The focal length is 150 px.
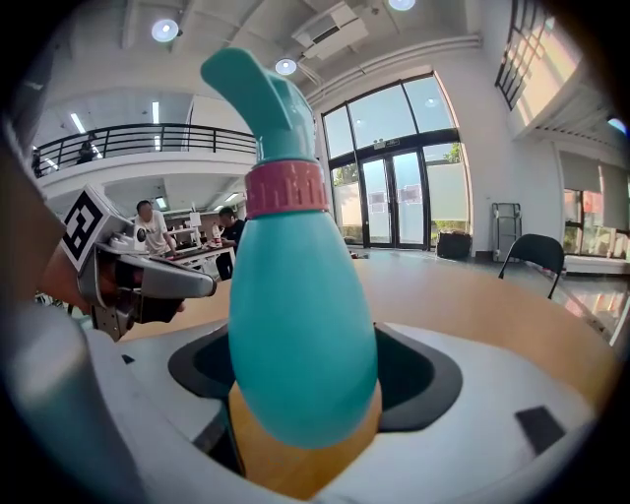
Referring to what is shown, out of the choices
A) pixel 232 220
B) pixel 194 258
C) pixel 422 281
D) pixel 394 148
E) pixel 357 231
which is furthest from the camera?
pixel 357 231

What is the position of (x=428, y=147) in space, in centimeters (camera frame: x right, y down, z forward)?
(246.1, -219.1, 228.3)

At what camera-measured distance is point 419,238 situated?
115.96 inches

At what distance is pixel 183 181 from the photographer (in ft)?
8.94

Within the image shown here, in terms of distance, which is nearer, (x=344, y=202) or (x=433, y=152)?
(x=433, y=152)

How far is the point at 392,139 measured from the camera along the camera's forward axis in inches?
105.36

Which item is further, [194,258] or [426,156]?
[426,156]

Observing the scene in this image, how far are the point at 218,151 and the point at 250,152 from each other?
0.89m

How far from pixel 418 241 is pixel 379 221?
3.415 ft

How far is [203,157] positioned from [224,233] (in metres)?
2.02

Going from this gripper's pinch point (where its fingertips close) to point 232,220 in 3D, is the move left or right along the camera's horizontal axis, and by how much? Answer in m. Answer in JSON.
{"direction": "left", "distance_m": 1.048}

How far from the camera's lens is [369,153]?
3111 mm

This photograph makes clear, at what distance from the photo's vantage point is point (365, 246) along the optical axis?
3.78 meters

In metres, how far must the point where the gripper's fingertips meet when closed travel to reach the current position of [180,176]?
3.86

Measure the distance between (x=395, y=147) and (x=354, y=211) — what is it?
1839 mm

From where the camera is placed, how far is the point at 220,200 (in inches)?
200.18

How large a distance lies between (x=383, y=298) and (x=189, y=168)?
372.2 centimetres

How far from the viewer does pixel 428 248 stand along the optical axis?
2.83 meters

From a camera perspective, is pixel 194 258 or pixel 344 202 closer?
pixel 194 258

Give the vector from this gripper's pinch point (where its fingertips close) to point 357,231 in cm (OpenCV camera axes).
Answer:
(123.7, -56.6, 377.6)

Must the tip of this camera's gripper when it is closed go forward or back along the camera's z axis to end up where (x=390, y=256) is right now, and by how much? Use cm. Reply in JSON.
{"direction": "forward", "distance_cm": 273.2}

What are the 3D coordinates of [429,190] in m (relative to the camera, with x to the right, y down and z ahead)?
(2.501, -1.286, 2.559)

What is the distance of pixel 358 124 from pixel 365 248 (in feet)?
10.70

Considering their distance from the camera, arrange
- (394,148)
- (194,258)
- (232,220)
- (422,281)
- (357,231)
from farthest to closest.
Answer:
(357,231), (394,148), (232,220), (194,258), (422,281)

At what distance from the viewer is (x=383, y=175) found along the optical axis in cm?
311.0

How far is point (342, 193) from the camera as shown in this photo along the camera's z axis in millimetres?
3902

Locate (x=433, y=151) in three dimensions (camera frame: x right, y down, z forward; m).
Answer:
(2.545, -2.092, 2.252)
